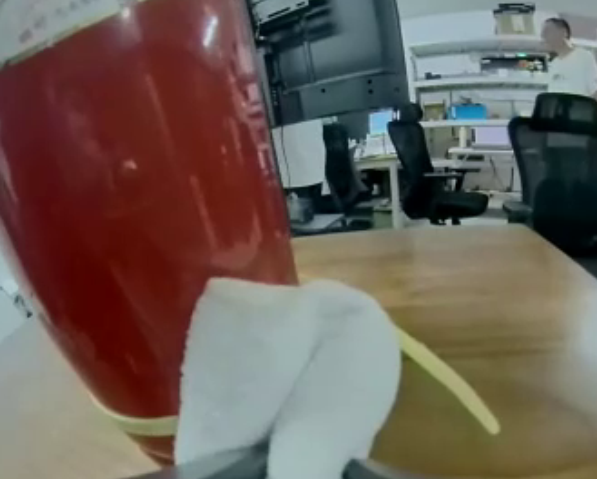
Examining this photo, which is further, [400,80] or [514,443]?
[400,80]

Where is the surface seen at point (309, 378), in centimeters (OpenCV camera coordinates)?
(0.4, 5.0, 9.1)

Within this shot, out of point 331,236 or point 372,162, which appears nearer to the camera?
point 331,236

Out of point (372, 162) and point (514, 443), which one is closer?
point (514, 443)

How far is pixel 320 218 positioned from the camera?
1.15 m

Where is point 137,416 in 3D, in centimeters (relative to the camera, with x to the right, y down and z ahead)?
(-6.8, 6.9, 8.7)

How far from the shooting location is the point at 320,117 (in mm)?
925

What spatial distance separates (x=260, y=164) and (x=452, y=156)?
2794mm

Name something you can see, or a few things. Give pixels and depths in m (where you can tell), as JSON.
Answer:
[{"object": "white cloth", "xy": [282, 449], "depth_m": 0.078}, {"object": "red extinguisher", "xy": [120, 120]}]

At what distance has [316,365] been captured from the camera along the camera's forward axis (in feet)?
0.30

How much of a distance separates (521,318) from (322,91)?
90.0 centimetres

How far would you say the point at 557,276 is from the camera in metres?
0.23

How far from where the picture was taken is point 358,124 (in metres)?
2.43

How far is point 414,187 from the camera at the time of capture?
182.2 centimetres

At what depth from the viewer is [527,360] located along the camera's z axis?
5.72 inches

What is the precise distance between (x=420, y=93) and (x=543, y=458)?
11.201 feet

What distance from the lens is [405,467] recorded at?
0.10m

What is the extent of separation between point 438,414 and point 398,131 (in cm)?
193.8
